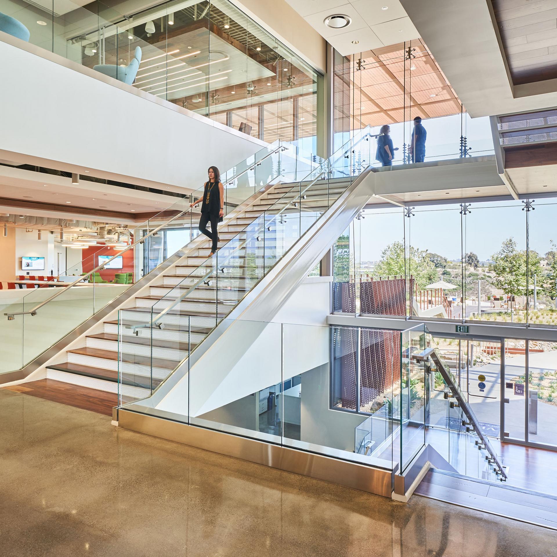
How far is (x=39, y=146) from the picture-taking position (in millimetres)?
6797

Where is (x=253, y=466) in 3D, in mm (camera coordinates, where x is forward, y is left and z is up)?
(3461, 193, -1450)

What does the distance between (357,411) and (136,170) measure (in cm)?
675

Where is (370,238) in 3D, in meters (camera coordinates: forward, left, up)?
(13.40, -2.75, 1.19)

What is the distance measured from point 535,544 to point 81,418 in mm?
4037

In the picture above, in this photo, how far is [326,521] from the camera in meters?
2.69

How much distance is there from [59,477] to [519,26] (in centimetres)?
429

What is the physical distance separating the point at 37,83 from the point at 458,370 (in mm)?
11112

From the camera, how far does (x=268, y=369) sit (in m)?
3.31

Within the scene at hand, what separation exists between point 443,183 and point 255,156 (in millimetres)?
4287

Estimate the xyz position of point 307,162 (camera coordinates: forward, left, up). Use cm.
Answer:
(1173, -76, 304)

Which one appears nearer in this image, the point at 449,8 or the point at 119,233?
the point at 449,8

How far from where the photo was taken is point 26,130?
21.6 ft

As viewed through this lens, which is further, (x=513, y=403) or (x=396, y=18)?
(x=513, y=403)

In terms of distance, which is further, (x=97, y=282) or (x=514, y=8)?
(x=97, y=282)

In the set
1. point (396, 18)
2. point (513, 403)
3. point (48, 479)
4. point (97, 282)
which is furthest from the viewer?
point (513, 403)

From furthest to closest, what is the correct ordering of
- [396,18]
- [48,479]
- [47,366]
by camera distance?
1. [47,366]
2. [396,18]
3. [48,479]

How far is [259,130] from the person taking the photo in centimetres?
1180

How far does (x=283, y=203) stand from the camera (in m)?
7.66

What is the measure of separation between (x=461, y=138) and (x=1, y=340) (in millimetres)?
11345

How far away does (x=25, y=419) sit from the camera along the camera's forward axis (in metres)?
4.52

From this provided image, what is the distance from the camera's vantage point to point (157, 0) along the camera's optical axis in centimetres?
995

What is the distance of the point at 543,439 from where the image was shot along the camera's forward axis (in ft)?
35.1
